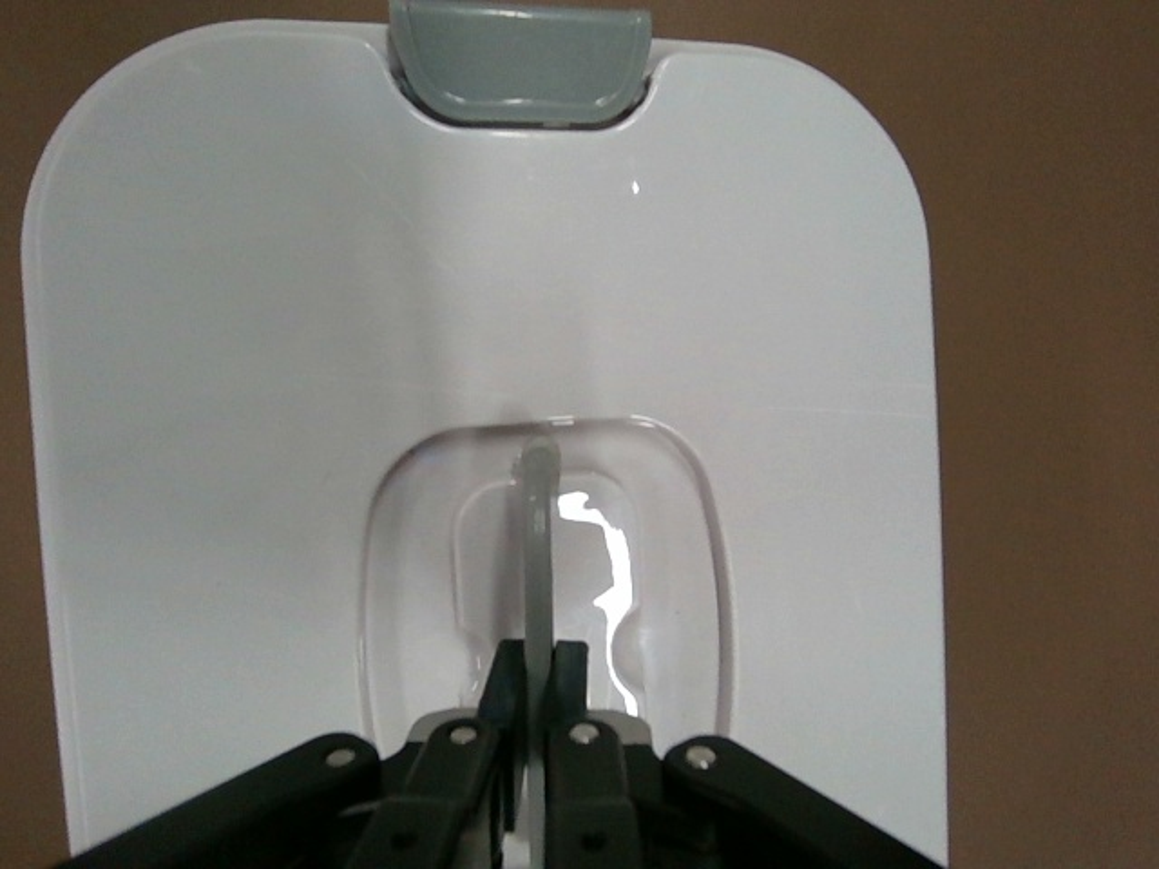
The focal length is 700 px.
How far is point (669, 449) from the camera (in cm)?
18.4
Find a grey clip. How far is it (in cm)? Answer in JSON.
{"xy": [480, 64], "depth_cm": 16.9}
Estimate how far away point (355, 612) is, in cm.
17.0
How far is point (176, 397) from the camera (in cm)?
16.4
